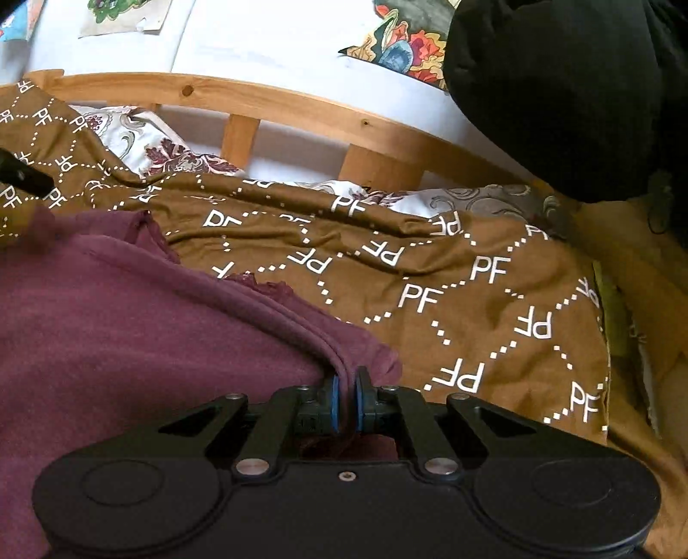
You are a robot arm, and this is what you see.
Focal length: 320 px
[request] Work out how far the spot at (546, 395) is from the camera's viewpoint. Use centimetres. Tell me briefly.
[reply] 17.5cm from the camera.
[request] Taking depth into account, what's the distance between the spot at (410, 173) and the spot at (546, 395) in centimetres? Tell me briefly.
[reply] Around 37.5cm, point to point.
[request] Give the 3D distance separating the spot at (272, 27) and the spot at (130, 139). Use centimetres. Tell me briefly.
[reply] Estimated: 29.3cm.
